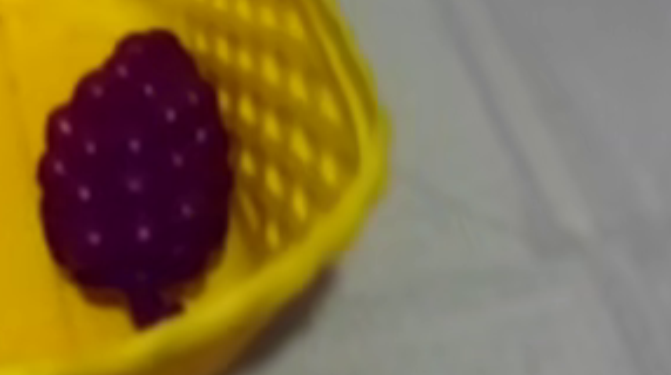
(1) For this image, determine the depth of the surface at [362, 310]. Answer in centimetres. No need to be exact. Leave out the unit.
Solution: 32
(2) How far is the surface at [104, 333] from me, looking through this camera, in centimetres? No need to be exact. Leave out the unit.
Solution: 30
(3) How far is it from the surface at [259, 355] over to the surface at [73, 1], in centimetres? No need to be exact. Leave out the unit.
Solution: 17
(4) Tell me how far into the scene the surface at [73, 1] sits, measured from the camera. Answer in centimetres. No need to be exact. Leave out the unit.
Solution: 36
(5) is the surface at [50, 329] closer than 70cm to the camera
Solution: yes
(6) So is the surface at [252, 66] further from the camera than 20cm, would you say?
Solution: yes
